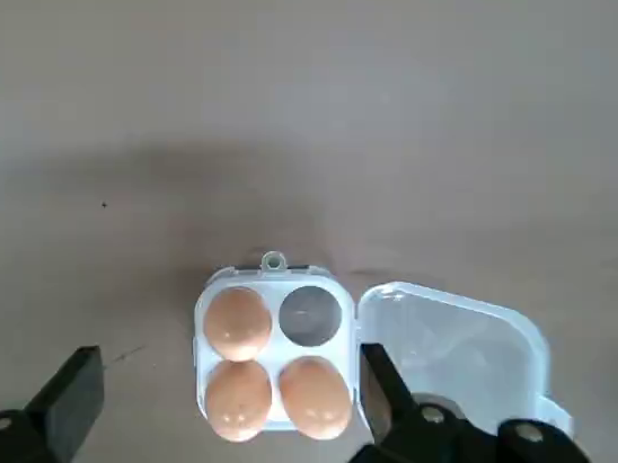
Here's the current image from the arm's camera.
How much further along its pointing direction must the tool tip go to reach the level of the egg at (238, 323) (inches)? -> 3.9 inches.
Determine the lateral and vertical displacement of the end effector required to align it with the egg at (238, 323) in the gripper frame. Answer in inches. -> 0.1 inches to the left / 1.3 inches down.
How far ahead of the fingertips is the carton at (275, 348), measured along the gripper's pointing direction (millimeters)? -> 123 millimeters.
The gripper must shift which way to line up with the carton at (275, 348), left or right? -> Right.
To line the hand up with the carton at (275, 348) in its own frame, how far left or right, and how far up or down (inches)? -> 0.8 inches to the right / 2.4 inches down.
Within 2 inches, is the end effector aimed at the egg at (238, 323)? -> Yes.
